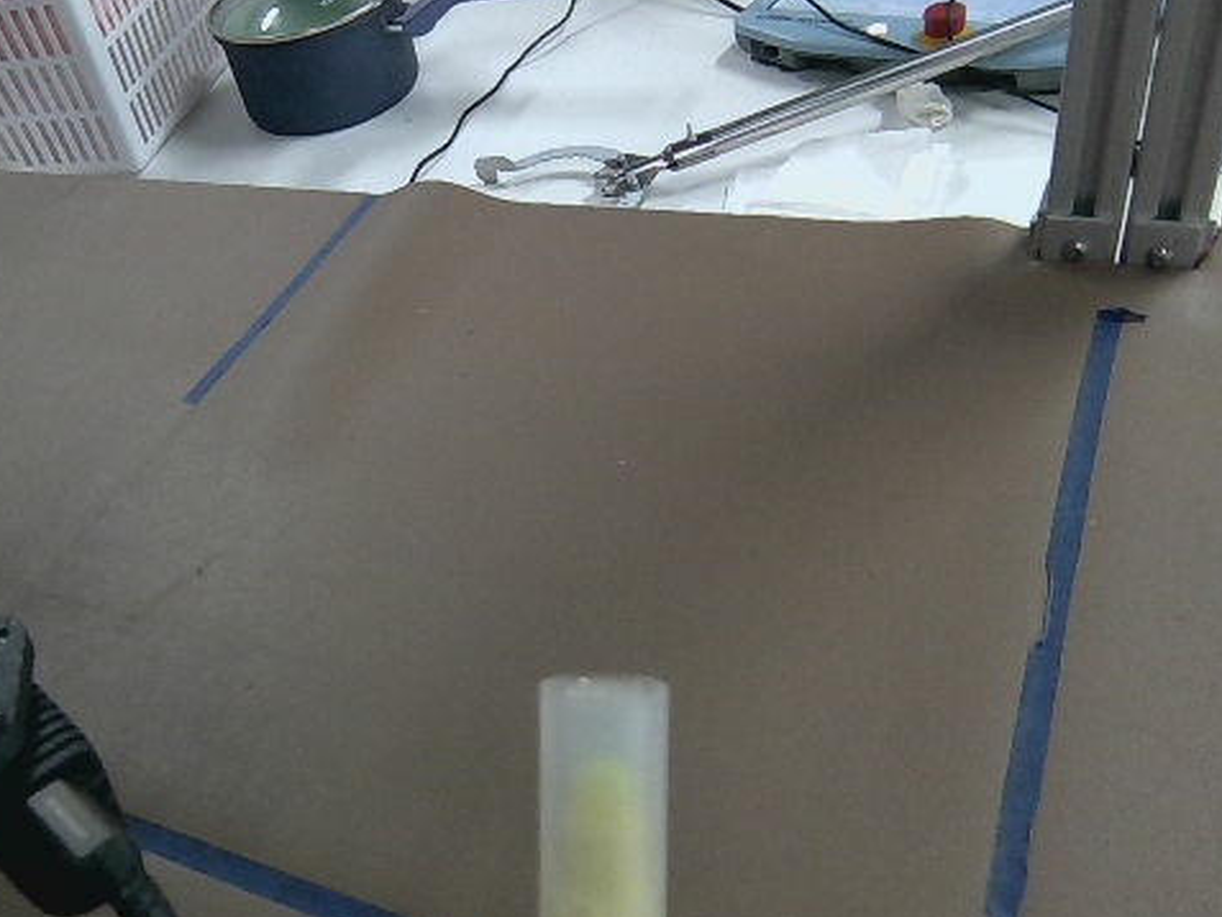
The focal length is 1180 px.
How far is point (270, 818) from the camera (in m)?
0.40
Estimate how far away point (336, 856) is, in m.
0.39
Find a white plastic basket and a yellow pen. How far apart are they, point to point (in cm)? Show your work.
White plastic basket: pixel (24, 29), depth ~ 93.0 cm
Yellow pen: pixel (600, 721), depth ~ 14.0 cm
Gap across the image ~ 55.1 cm
Depth gap = 93.0 - 14.0 = 79.0 cm
Total distance = sqrt(gap across the image**2 + depth gap**2) = sqrt(55.1**2 + 79.0**2) = 96.3 cm
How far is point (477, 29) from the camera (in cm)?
110.3
